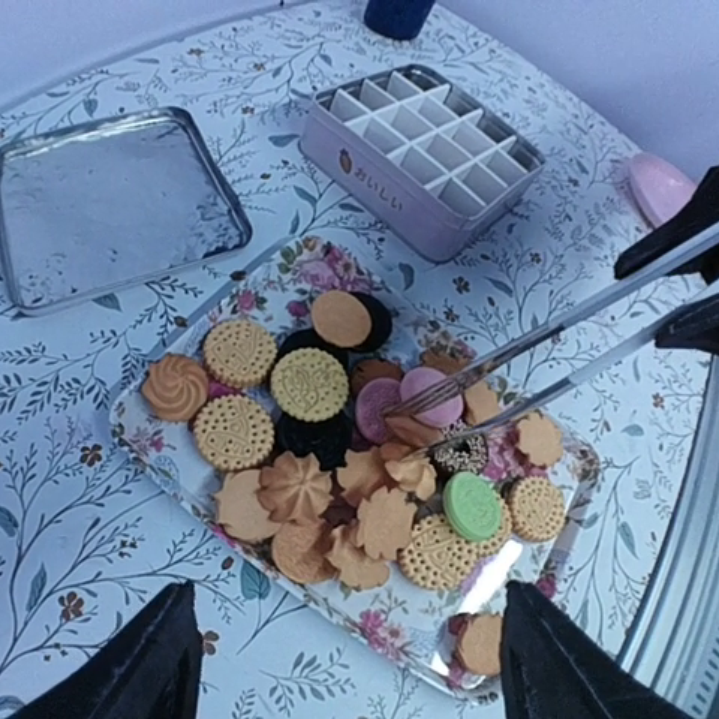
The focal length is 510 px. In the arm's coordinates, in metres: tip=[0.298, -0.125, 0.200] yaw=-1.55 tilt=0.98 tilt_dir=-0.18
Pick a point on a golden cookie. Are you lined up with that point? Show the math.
Golden cookie: at (231, 427)
Going straight down, the gripper lands at: (252, 608)
Error right in the image ~ -0.020 m
Error up in the image ~ 0.103 m
Image right, in the arm's axes = (cos(yaw), sin(yaw)) = (cos(-1.55), sin(-1.55)) = (0.021, -1.000)
Image up, in the arm's axes = (-sin(yaw), cos(yaw)) = (1.000, 0.021)
Move = error right * image right + error up * image up = -0.020 * (0.021, -1.000) + 0.103 * (1.000, 0.021) = (0.103, 0.022) m
Target = tip + move = (0.298, -0.125) + (0.103, 0.022) = (0.401, -0.103) m
Distance to move = sqrt(0.103**2 + 0.022**2) = 0.105 m
Lined up (within 0.02 m)? 0.105 >= 0.02, so no
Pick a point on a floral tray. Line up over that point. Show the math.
Floral tray: at (402, 620)
Going straight down, the gripper lands at: (252, 608)
Error right in the image ~ 0.088 m
Error up in the image ~ -0.006 m
Image right, in the arm's axes = (cos(yaw), sin(yaw)) = (cos(-1.55), sin(-1.55)) = (0.021, -1.000)
Image up, in the arm's axes = (-sin(yaw), cos(yaw)) = (1.000, 0.021)
Move = error right * image right + error up * image up = 0.088 * (0.021, -1.000) + (-0.006) * (1.000, 0.021) = (-0.004, -0.088) m
Target = tip + move = (0.298, -0.125) + (-0.004, -0.088) = (0.294, -0.213) m
Distance to move = sqrt((-0.004)**2 + (-0.088)**2) = 0.088 m
Already lined up (within 0.02 m)? 0.088 >= 0.02, so no
